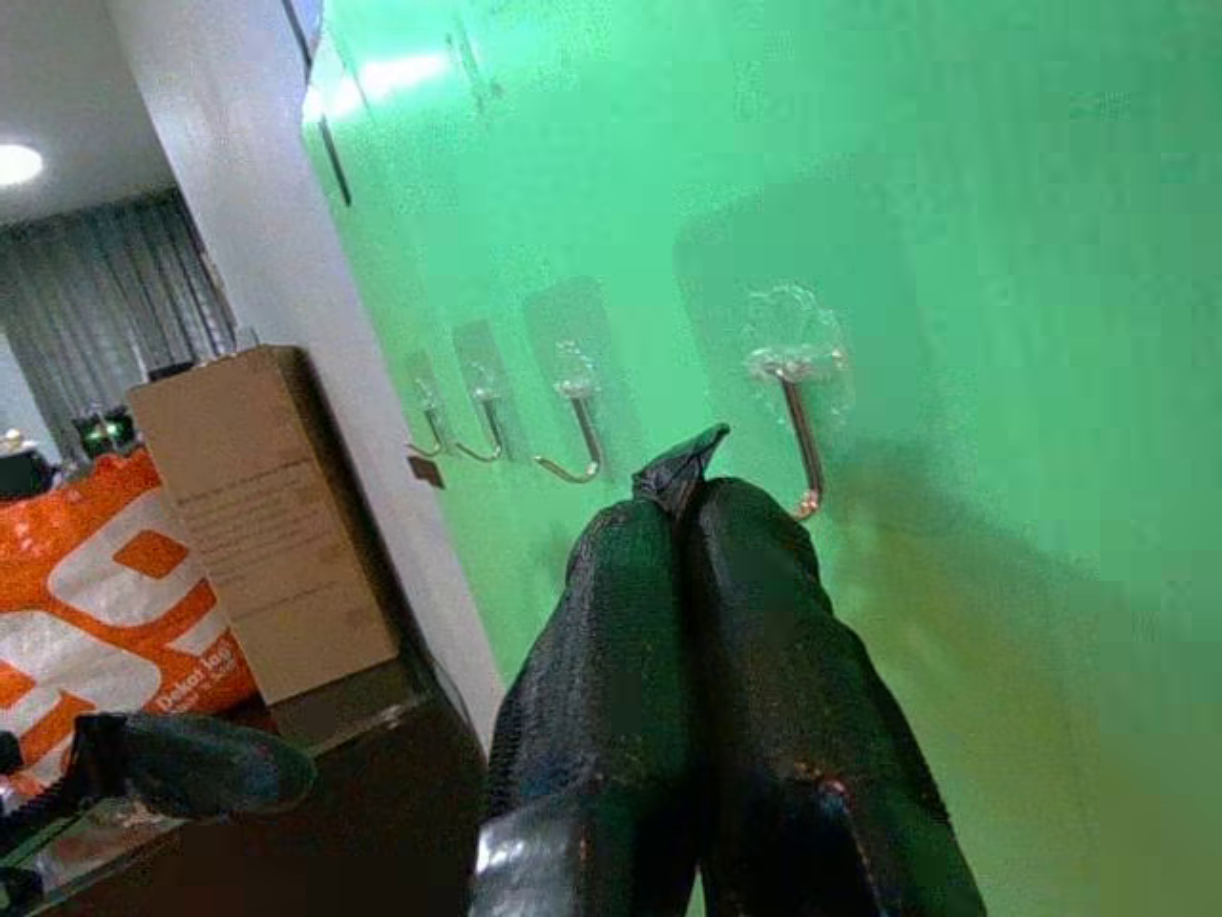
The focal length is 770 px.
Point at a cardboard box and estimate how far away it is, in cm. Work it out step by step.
Pixel: (243, 447)
Opposite edges: (211, 366), (336, 678)
Apparent size = √((336 − 211)² + (678 − 366)²) = 336 px
Physical size ≈ 38.8 cm
Distance = focal length × physical size ÷ apparent size = 770 × 38.8 ÷ 336 = 88.9 cm
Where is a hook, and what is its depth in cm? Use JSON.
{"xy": [579, 402], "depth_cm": 21.3}
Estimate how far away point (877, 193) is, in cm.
10.1
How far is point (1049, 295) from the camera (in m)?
0.09
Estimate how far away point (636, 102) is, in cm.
14.1
